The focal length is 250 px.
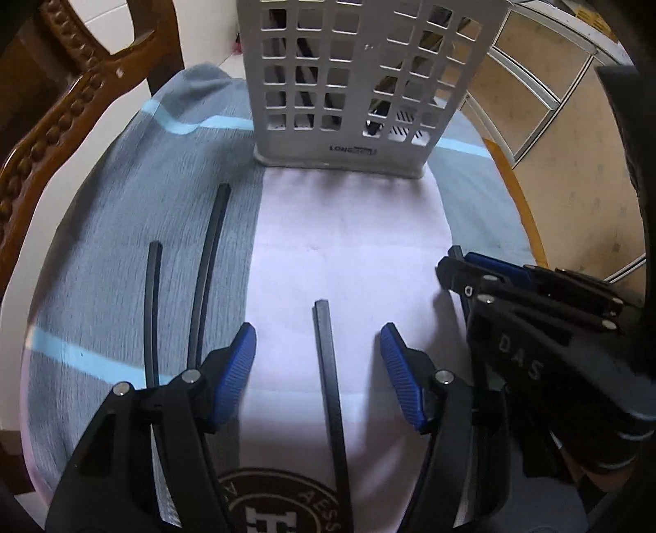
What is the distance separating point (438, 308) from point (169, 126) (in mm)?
264

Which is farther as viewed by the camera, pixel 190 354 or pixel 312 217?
pixel 312 217

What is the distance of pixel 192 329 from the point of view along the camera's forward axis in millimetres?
121

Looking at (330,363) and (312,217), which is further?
(312,217)

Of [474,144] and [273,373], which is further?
[474,144]

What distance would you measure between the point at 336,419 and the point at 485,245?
153mm

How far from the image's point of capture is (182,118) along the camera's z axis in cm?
18.7

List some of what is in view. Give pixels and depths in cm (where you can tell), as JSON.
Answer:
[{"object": "carved wooden chair", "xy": [62, 123]}, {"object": "grey slotted utensil holder", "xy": [353, 82], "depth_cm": 11.4}]

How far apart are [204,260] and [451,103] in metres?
0.181

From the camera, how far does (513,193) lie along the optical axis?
19.9 centimetres

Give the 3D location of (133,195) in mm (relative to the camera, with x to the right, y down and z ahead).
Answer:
(-141, -53, 150)

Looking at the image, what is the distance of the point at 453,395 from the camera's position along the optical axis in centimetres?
6.4

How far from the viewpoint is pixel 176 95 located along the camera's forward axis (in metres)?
0.174

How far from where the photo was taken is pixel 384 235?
15.5 centimetres

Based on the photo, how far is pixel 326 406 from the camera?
0.362 ft

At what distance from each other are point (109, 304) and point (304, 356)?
0.126 meters

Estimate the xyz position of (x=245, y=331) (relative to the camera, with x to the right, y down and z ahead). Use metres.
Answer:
(-0.032, 0.030, 0.108)

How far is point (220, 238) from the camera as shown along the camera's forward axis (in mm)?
145
